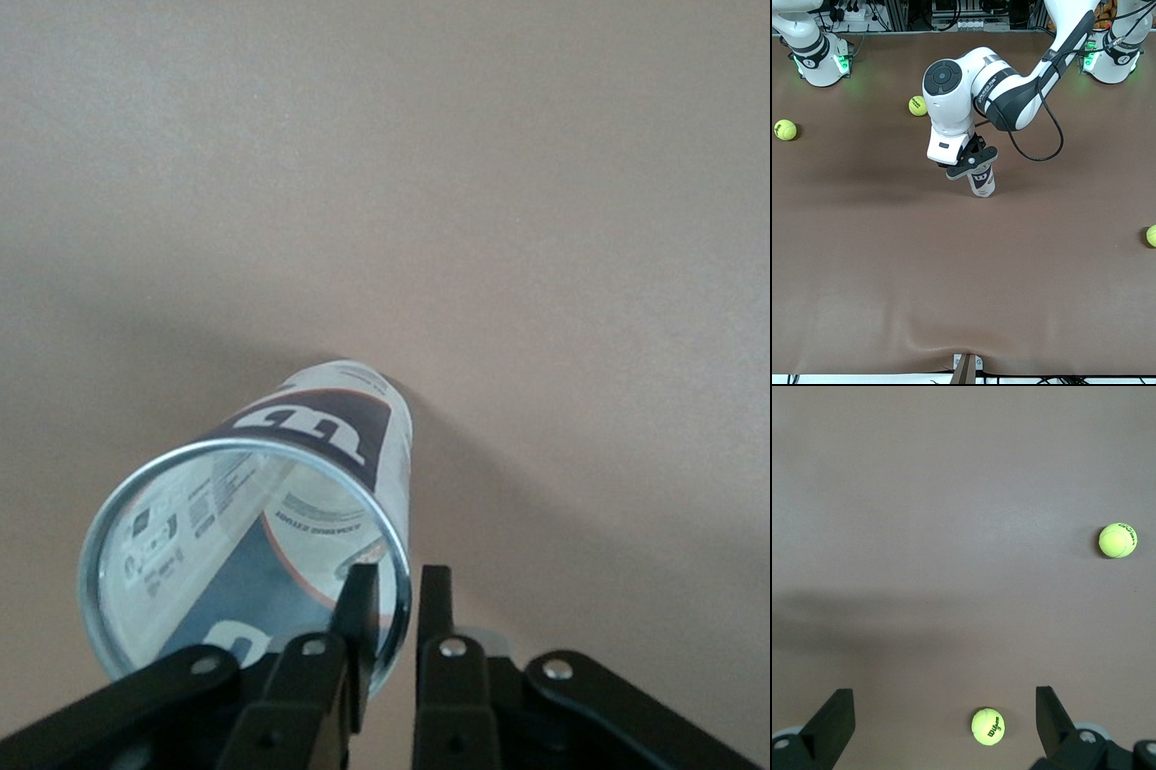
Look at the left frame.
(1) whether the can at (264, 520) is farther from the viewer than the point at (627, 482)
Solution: No
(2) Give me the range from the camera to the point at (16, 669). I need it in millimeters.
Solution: Roughly 395 mm
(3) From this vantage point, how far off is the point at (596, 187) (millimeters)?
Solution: Roughly 320 mm
